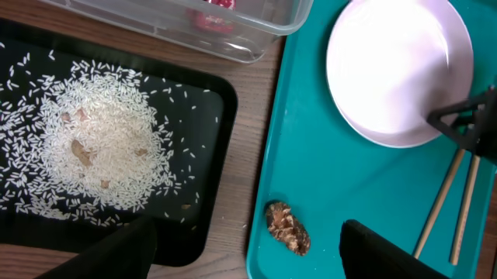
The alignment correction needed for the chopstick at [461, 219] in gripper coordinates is 281 mm to the right and 168 mm down.
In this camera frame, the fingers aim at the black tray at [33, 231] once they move down.
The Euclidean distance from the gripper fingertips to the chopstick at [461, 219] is 374 mm.
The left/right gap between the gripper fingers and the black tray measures 211 mm to the left.
